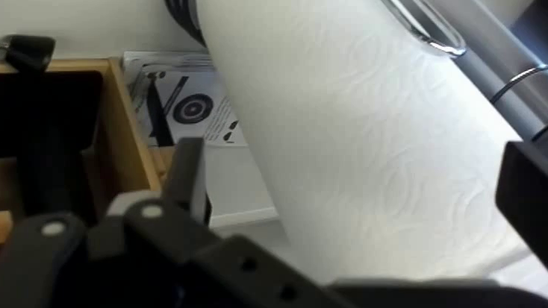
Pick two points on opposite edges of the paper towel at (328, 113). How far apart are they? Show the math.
Actual size ≈ 12.7 cm
Edge pixels: (250, 146), (451, 62)
Size in the image = √((451 − 250)² + (146 − 62)²) = 218 px
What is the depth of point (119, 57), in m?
0.494
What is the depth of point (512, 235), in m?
0.230
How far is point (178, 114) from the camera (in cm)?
56.9
